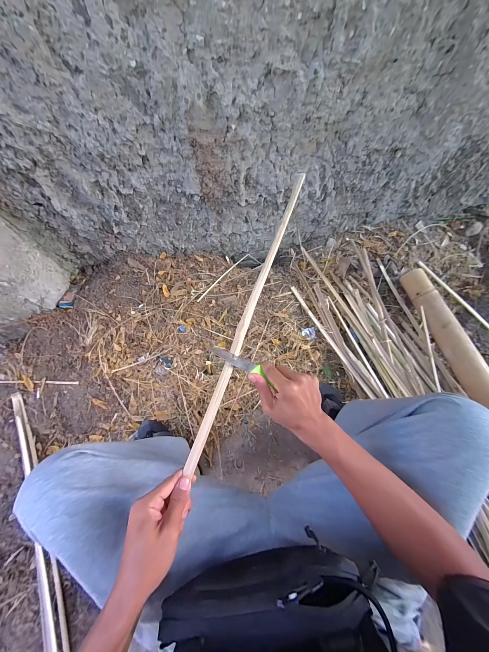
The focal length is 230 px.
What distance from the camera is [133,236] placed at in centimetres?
86.0

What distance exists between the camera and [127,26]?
445mm

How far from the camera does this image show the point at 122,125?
568mm

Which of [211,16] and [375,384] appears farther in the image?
[375,384]

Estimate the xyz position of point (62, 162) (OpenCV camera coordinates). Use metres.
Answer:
(-0.497, -0.447, 0.625)

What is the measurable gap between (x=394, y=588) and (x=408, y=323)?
2.508 ft

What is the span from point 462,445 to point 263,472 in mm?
556

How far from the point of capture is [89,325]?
2.787 ft

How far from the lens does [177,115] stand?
1.863 feet

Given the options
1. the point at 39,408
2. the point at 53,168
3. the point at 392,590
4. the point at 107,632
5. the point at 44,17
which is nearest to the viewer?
the point at 107,632

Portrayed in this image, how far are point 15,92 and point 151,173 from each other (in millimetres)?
293

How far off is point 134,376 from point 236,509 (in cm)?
58.6

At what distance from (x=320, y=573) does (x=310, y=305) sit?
0.765 meters

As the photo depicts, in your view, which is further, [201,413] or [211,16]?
[201,413]

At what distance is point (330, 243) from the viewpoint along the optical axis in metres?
0.980

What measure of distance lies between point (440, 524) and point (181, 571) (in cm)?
37.0

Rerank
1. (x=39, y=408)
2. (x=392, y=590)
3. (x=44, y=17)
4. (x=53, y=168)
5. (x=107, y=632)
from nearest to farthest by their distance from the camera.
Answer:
1. (x=107, y=632)
2. (x=392, y=590)
3. (x=44, y=17)
4. (x=53, y=168)
5. (x=39, y=408)

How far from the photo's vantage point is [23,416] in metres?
0.788

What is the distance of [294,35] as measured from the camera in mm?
479

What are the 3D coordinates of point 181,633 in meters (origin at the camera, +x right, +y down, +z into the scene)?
(-0.069, 0.332, 0.248)

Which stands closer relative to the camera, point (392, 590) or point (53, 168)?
point (392, 590)

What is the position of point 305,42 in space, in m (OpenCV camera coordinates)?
(0.131, -0.607, 0.491)

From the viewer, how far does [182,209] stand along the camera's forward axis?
0.801 m
